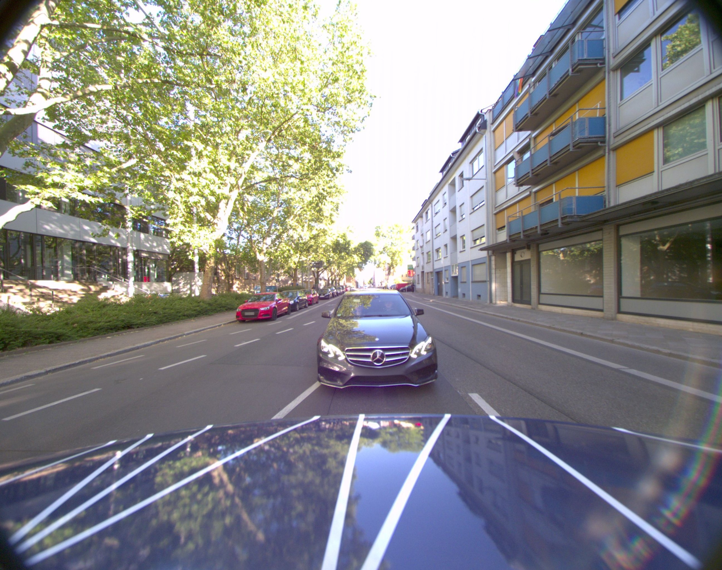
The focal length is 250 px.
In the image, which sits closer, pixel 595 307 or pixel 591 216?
pixel 591 216

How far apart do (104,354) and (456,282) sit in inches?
1003

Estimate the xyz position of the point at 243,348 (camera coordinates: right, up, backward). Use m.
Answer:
(-3.48, -1.76, -7.41)

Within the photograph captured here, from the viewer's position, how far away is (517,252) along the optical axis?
14544 mm

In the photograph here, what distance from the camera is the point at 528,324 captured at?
1000cm

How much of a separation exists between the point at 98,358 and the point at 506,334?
38.6ft

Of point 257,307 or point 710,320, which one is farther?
point 257,307

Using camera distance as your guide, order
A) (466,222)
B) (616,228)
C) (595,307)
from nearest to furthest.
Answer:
(616,228) → (595,307) → (466,222)

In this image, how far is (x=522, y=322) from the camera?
34.8 ft

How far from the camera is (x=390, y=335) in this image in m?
3.99

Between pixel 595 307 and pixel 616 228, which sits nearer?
pixel 616 228

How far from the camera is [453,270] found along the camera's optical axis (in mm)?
25714

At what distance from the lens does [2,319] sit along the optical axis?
6.38 m

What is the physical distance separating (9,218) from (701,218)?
18.1 m

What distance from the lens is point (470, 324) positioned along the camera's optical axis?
10411 millimetres

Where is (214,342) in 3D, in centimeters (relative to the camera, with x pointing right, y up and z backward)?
(-502, -183, -857)

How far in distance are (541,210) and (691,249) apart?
9558mm

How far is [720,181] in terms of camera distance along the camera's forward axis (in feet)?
18.0

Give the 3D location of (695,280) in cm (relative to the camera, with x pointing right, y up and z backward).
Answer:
(1669, 38, -1271)

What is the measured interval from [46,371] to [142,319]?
530 cm

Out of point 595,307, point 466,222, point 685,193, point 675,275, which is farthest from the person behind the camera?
point 466,222

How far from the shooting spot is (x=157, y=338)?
889 centimetres

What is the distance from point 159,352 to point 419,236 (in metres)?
38.1
